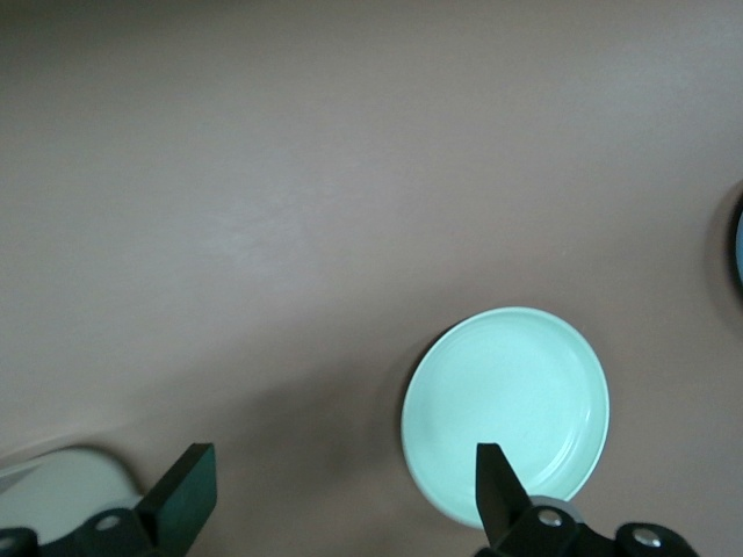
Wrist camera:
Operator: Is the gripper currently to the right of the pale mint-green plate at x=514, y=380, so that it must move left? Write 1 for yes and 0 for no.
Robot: 0
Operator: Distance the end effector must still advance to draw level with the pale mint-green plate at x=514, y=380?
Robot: 25.3 cm
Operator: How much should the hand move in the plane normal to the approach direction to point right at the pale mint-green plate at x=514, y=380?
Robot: 14.0 cm right / 5.0 cm down
